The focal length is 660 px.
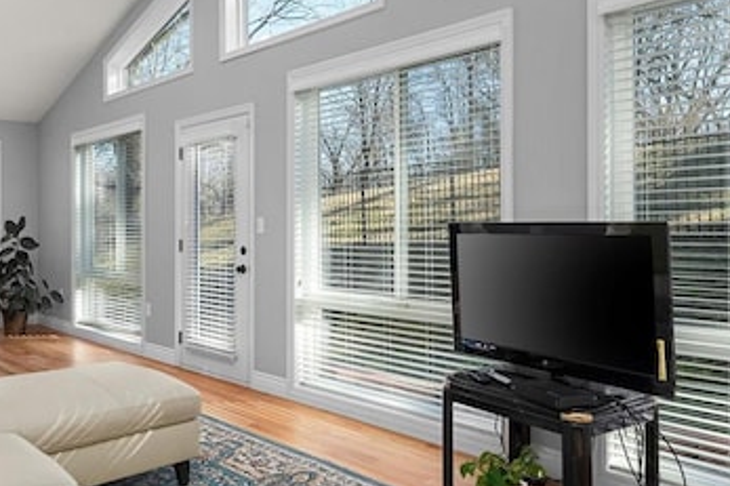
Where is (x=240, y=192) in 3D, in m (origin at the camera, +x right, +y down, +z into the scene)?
(-0.94, -0.38, 4.89)

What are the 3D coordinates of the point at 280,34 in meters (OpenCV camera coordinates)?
(-0.60, -1.44, 4.54)

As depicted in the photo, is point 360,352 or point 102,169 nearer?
point 360,352

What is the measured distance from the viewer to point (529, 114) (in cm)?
334

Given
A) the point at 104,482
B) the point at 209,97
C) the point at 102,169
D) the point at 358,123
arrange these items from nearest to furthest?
the point at 104,482, the point at 358,123, the point at 209,97, the point at 102,169

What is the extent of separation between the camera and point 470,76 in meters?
3.63

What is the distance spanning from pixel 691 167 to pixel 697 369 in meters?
0.83

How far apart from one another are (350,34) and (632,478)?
2.80 m

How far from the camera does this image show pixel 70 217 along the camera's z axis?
7001 mm

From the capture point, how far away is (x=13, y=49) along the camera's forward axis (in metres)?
6.07

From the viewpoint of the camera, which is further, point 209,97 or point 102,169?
point 102,169

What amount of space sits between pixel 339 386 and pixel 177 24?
356cm

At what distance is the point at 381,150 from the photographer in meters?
4.05

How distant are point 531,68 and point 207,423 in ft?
8.57

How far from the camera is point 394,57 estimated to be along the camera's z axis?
3.88m

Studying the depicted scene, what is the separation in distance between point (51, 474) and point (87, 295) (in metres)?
5.22

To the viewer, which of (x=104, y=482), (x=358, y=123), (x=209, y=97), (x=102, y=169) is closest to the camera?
(x=104, y=482)

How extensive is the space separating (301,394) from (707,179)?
105 inches

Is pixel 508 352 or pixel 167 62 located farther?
pixel 167 62

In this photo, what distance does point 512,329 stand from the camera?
312 centimetres

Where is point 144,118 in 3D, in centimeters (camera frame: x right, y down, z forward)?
(-202, -113, 580)

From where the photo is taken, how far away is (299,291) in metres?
4.51

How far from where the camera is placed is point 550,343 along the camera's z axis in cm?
298
